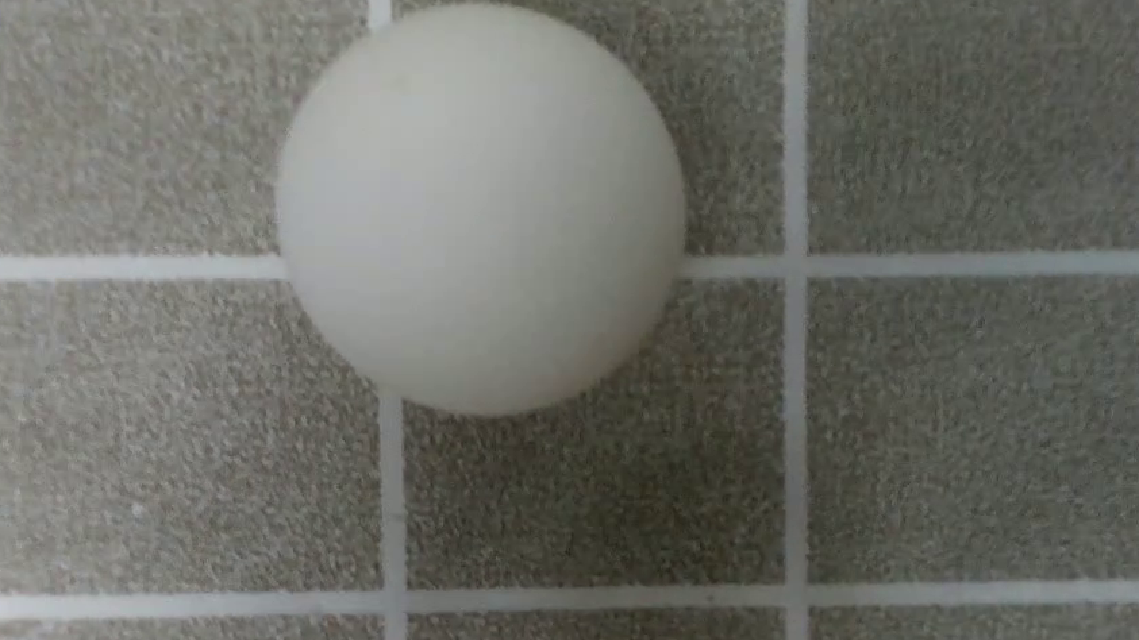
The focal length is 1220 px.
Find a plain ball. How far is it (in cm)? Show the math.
Position in the image: (478, 208)
Endpoints: (333, 62), (628, 357)
Size in the image = sqrt((628 - 333)^2 + (357 - 62)^2) = 417 px
Actual size: about 3.9 cm
Distance from the camera = focal length * actual size / size in the image = 1220 * 3.9 / 417 = 11.4 cm
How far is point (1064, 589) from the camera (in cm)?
14.6
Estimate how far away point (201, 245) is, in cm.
13.8
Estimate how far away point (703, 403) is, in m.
0.14
